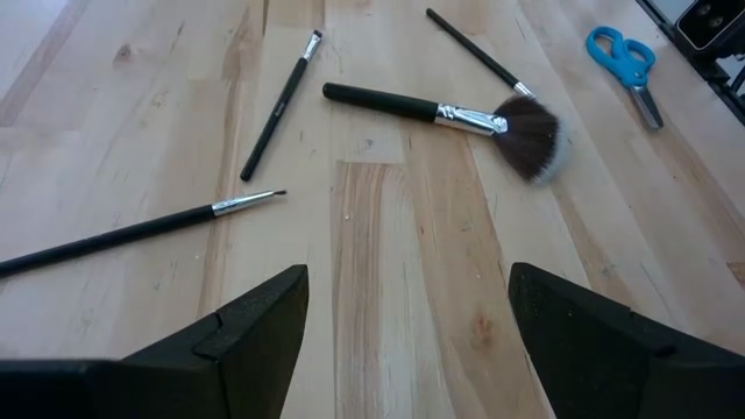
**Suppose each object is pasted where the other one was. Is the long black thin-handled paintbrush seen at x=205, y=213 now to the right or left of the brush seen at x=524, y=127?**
Right

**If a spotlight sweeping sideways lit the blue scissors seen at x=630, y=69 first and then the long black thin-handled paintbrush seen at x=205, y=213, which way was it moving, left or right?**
Left

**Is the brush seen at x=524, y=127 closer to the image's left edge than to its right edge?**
No

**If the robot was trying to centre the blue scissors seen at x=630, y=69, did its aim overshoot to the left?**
Yes

